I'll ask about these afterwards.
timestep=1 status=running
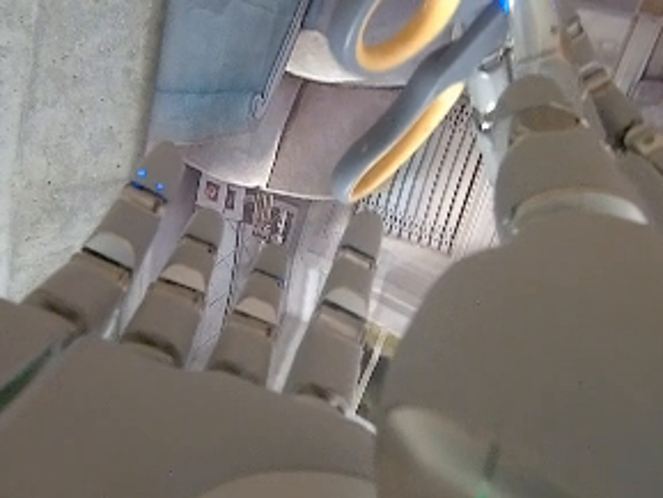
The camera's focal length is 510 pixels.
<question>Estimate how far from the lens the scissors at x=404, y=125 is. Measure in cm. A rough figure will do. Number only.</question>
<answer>22</answer>
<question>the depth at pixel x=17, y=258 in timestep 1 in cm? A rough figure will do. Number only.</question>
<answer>71</answer>
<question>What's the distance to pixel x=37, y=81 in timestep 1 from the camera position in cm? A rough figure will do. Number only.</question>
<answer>62</answer>
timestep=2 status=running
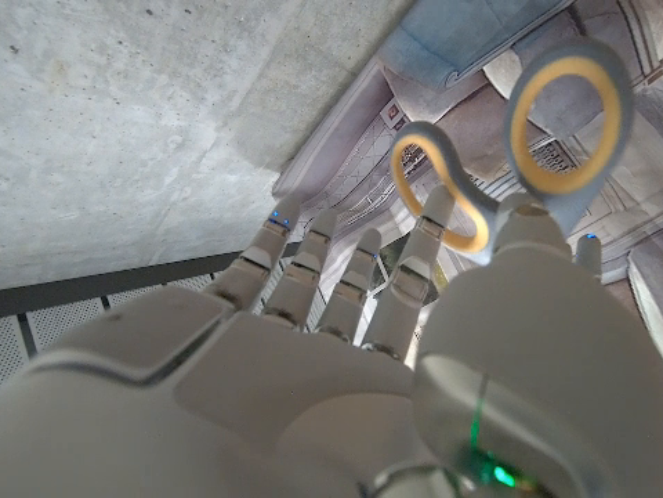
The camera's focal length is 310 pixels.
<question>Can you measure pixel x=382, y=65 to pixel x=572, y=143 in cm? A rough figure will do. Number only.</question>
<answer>43</answer>
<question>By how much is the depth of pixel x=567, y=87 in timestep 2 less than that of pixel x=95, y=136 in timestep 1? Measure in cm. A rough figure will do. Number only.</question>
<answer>26</answer>
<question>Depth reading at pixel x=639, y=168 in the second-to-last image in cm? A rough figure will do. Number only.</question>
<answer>25</answer>
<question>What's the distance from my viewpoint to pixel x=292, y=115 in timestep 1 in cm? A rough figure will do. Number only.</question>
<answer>70</answer>
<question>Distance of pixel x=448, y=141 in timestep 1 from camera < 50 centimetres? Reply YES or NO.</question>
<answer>NO</answer>
